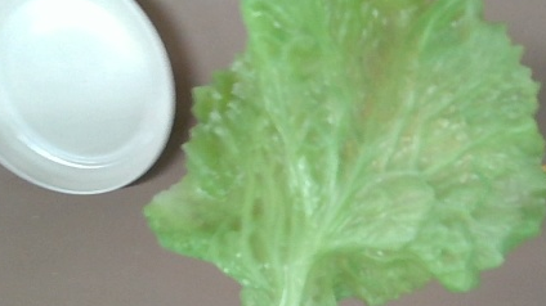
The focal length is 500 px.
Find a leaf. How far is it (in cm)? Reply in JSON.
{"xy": [365, 149], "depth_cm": 14.0}
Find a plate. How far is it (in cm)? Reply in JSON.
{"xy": [56, 63], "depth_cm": 42.4}
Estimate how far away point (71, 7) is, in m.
0.403
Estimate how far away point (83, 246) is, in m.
0.502
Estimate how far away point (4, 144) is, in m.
0.445
